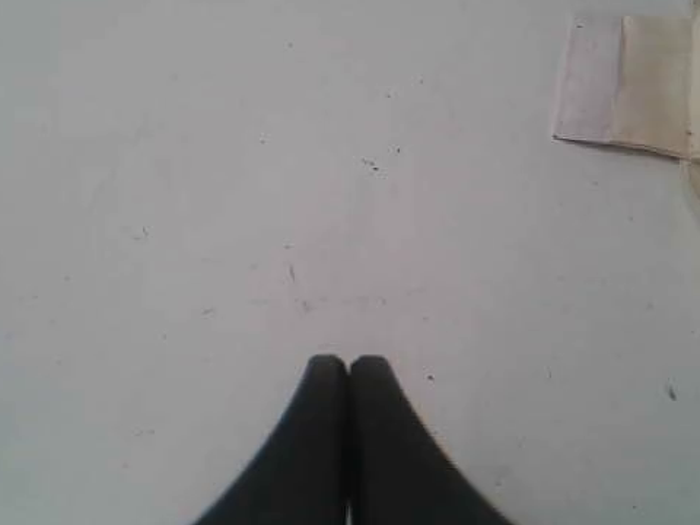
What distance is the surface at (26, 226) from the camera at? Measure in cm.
26.5 cm
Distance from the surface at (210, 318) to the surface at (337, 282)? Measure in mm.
45 mm
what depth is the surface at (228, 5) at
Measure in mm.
347 mm
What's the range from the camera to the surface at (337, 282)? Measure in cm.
25.0 cm
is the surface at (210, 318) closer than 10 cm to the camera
no
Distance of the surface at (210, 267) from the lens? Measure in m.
0.258 m
